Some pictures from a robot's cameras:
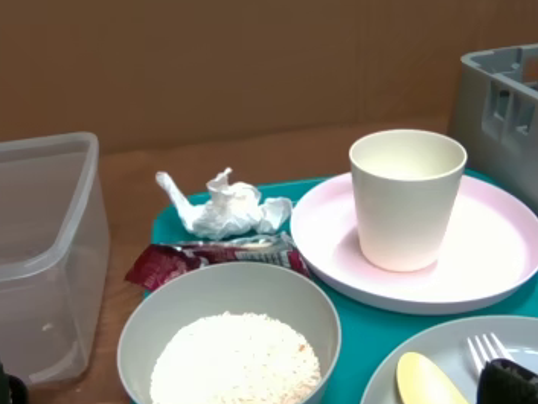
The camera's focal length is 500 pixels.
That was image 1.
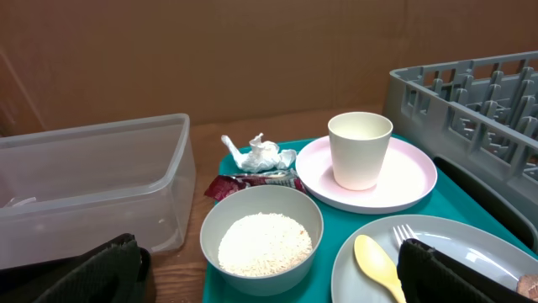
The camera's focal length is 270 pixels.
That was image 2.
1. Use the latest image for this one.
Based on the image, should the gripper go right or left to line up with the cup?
Right.
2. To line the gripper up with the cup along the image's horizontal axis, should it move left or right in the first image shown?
Right.
